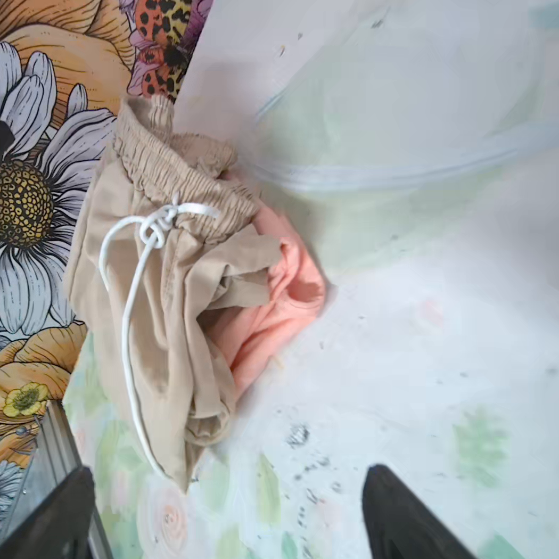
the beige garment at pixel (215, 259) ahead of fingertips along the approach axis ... 15.3 centimetres.
